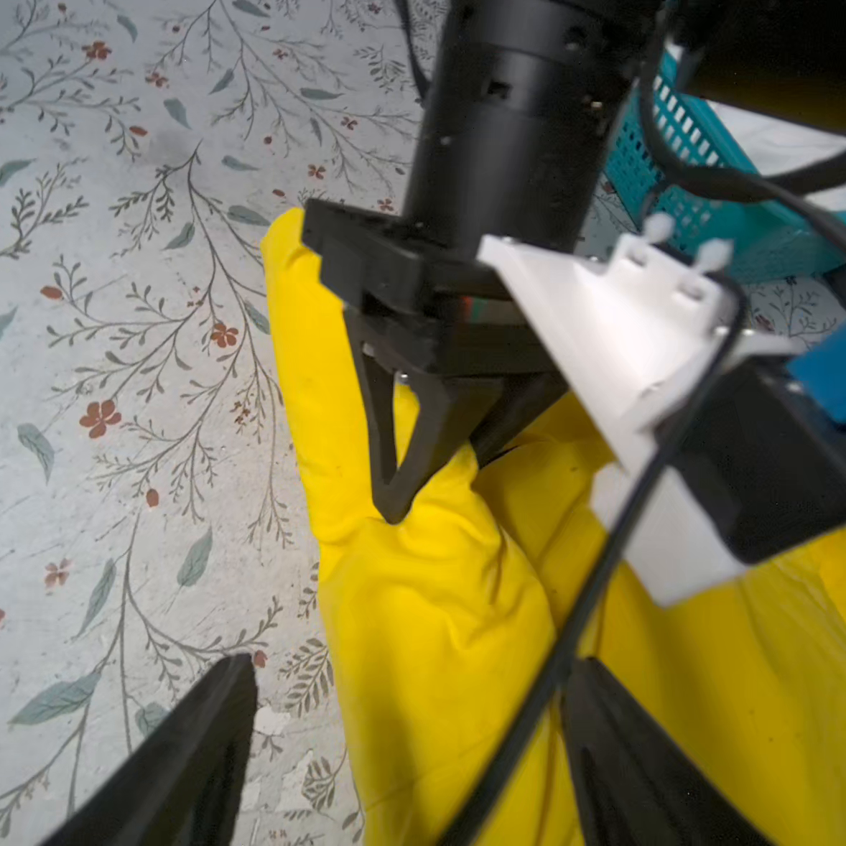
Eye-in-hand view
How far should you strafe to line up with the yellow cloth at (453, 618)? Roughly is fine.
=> Right: 0.01 m
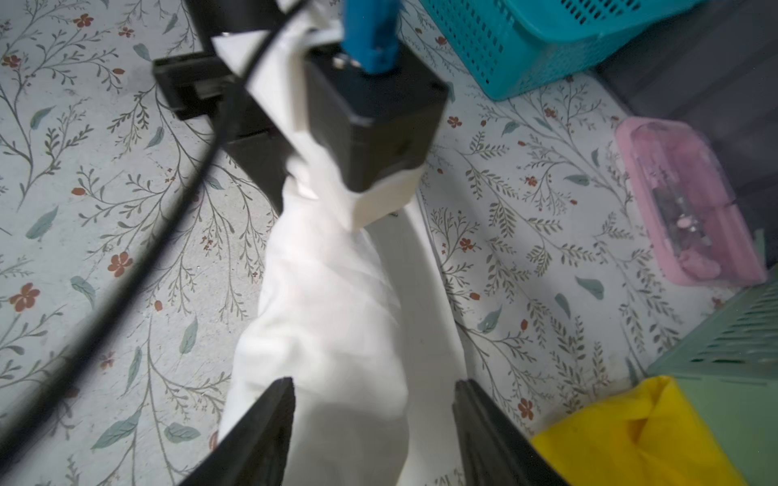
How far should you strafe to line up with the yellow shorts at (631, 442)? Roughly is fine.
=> Right: 0.20 m
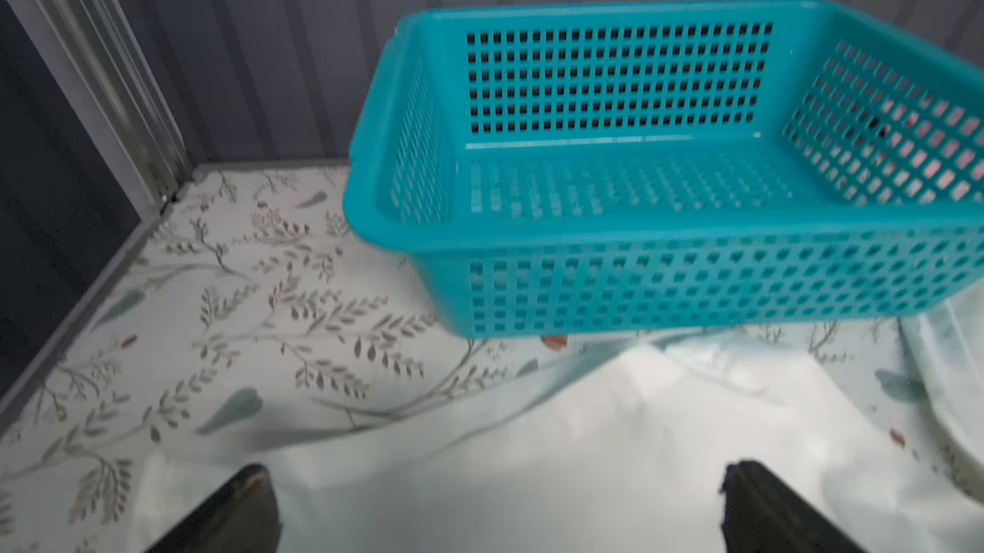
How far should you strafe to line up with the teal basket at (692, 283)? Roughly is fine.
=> Right: 0.10 m
